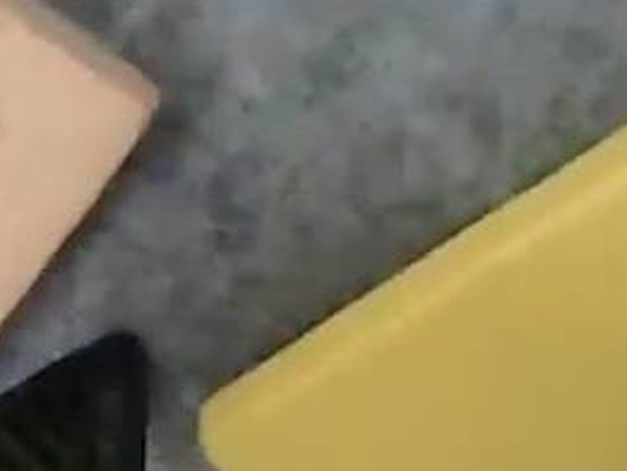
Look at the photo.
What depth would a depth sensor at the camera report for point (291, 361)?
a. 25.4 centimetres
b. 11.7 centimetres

b.

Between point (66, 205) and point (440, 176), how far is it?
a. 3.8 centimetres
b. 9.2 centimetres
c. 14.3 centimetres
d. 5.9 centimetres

a.

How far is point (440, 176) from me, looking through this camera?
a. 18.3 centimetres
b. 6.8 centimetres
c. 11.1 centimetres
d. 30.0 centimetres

c.

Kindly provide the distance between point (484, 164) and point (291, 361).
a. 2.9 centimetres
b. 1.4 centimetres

a.

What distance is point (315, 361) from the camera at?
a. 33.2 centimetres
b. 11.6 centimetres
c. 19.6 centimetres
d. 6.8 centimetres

b.

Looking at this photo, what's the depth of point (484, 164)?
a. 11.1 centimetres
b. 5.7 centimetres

a.

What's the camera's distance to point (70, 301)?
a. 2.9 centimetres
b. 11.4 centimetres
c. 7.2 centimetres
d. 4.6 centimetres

b.

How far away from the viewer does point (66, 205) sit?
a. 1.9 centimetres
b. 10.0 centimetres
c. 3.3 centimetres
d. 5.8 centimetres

b.

